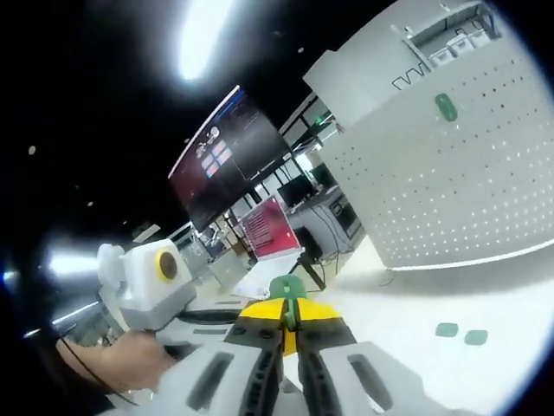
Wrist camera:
Question: How much distance separates the camera from the point at x=425, y=311? Give it in cm. A rough figure will do. Leave out the unit.
Answer: 24

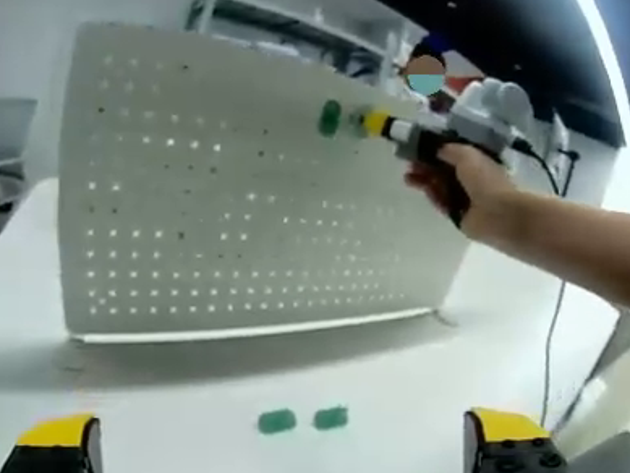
Question: How much distance separates the camera from the white table at x=161, y=379? Give it in cm. A rough figure will do. Leave out the unit.
Answer: 35

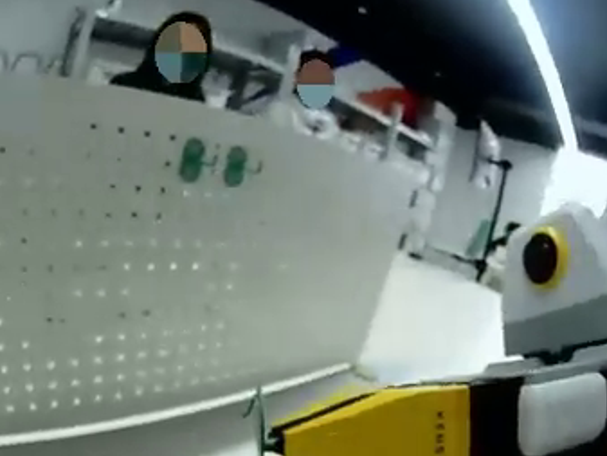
Question: How much distance separates the camera from the white perforated mounting plate at x=117, y=265? Give it in cm. A rough figure will do. Leave out the unit.
Answer: 33

